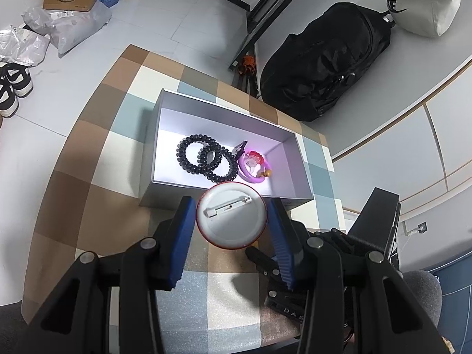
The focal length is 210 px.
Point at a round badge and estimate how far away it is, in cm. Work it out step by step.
Location: (231, 212)
Edges: (231, 181), (231, 249)
Size in pixels = 249 − 181 = 68 px
Actual size ≈ 4.0 cm
Depth = focal length × actual size / size in pixels = 210 × 4.0 / 68 = 12.4 cm
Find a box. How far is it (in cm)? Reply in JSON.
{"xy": [178, 115], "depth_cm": 21.8}
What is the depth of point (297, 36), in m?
0.629
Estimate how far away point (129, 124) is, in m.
0.214
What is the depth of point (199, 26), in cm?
126.4
